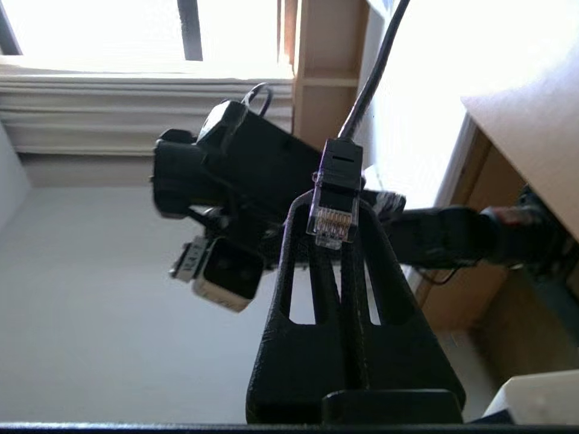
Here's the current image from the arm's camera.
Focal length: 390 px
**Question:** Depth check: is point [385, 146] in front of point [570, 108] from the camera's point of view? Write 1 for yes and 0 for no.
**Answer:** 0

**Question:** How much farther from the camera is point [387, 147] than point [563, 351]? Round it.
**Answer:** ~47 cm

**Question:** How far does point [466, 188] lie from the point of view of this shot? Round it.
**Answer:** ~127 cm

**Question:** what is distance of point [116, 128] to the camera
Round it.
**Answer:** ~245 cm

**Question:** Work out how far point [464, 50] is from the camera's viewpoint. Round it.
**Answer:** ~63 cm

